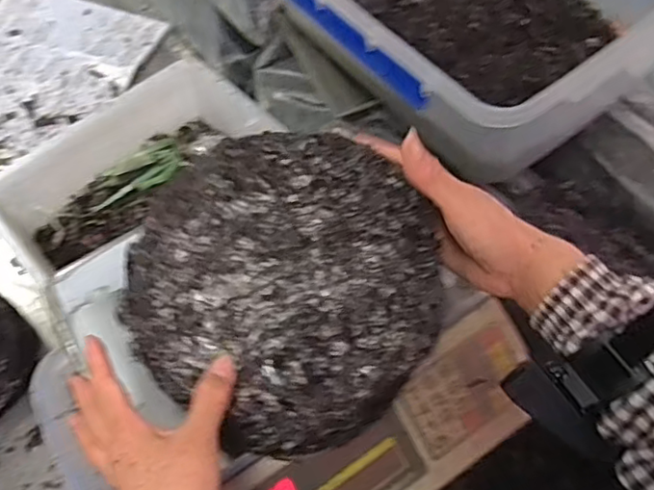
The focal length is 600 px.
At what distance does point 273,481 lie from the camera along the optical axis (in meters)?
0.46

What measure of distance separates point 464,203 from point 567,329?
0.10m

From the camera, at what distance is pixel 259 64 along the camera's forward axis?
2.734 ft

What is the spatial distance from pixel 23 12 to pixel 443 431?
1.03m

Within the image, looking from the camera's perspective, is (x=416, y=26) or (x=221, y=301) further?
(x=416, y=26)

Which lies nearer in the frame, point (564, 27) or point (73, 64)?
point (564, 27)

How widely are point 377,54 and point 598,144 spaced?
12.20 inches

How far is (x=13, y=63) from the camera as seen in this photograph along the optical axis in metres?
1.02

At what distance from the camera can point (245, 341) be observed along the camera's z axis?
395 mm

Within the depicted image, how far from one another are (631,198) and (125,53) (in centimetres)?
80.8

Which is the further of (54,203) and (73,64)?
(73,64)

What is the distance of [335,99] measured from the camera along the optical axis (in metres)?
0.73

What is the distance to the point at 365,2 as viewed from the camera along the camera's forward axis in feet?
2.45

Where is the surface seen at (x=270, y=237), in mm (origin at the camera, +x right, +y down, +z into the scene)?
(-40, -5, 411)

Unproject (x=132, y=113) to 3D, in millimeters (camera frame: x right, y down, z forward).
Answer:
(-280, -188, 849)

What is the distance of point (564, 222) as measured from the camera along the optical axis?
2.164ft

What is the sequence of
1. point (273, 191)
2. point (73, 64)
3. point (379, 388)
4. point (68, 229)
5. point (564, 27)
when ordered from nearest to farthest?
1. point (379, 388)
2. point (273, 191)
3. point (564, 27)
4. point (68, 229)
5. point (73, 64)

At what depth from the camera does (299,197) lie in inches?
16.36

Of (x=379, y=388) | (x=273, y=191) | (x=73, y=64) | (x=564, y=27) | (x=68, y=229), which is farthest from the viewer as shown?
(x=73, y=64)

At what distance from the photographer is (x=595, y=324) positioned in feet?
1.19

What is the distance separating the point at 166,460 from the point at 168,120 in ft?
2.14

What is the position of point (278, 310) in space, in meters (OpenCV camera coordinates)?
(-0.033, 0.044, 0.398)

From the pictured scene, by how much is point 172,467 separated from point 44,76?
86.8 centimetres
